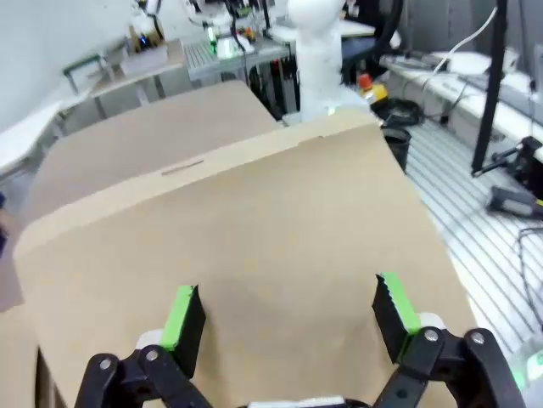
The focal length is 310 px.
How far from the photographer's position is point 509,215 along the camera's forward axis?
0.502 metres

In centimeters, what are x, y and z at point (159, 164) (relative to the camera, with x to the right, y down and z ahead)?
(-20.6, -8.1, 53.6)

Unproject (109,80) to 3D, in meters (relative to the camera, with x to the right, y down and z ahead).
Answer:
(-0.937, -0.739, 1.502)

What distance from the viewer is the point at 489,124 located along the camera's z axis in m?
0.393

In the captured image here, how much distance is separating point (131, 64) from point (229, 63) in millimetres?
565

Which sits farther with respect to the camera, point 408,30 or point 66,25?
point 408,30

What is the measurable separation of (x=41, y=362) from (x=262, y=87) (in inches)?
90.25

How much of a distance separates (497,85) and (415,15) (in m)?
2.980

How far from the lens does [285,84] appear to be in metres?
1.993

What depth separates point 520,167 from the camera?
547mm

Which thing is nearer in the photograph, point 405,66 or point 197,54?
point 405,66

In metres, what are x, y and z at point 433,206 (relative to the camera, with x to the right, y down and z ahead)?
(0.323, -0.003, 0.559)

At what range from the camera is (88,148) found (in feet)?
2.123

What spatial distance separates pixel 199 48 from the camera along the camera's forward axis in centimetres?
201.1

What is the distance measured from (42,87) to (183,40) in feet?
4.856

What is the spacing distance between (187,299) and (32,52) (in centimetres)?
327.0

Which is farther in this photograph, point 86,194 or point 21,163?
point 21,163

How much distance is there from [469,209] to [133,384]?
0.639m

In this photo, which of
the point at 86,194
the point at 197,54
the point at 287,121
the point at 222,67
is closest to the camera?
the point at 86,194

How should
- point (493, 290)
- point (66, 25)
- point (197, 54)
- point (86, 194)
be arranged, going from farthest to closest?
point (66, 25), point (197, 54), point (86, 194), point (493, 290)

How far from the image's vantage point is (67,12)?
2088mm

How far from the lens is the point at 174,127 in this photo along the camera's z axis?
25.12 inches

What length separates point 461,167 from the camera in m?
0.629
